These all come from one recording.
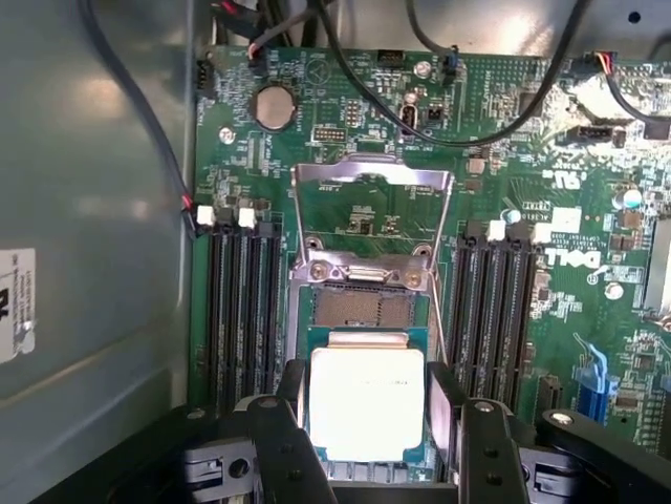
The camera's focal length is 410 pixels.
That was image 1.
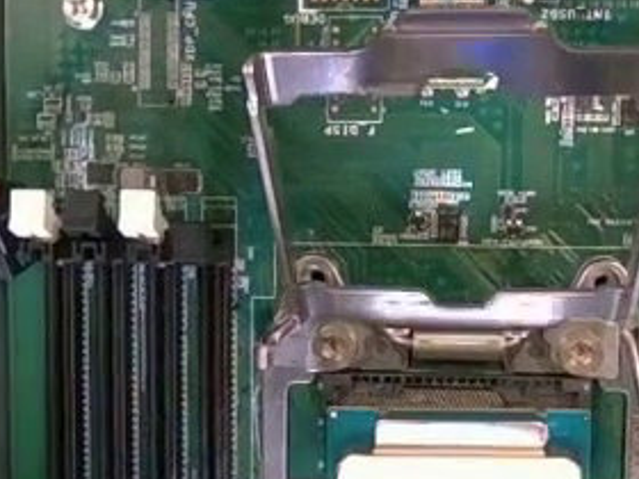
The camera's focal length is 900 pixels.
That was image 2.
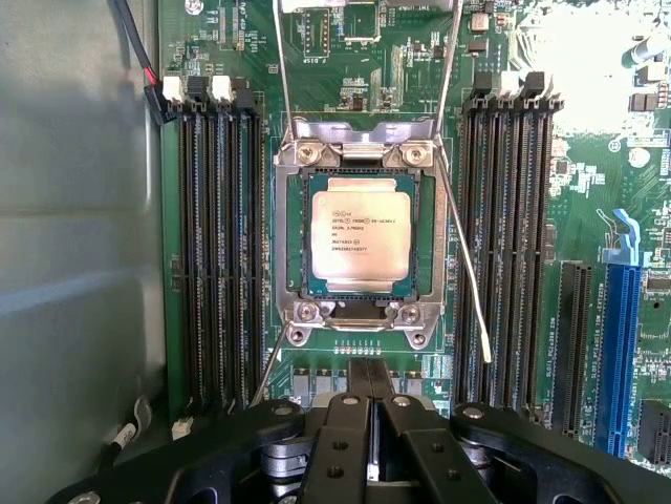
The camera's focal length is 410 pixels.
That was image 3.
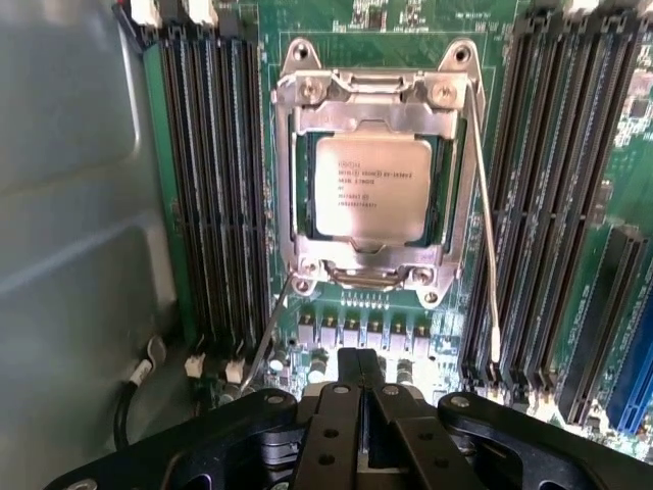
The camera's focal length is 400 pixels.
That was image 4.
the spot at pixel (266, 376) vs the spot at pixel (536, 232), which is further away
the spot at pixel (266, 376)
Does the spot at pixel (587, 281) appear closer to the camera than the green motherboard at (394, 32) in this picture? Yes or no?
no
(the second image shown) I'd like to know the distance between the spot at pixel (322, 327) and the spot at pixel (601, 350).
~5.3cm
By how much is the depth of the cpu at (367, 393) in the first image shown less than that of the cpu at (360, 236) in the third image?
4.3cm
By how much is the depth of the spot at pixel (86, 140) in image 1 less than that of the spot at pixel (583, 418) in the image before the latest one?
5.7cm
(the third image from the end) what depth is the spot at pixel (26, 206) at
~16.7cm
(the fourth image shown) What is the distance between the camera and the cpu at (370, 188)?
~15.3cm
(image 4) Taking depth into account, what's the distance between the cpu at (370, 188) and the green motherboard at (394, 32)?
~5.5cm
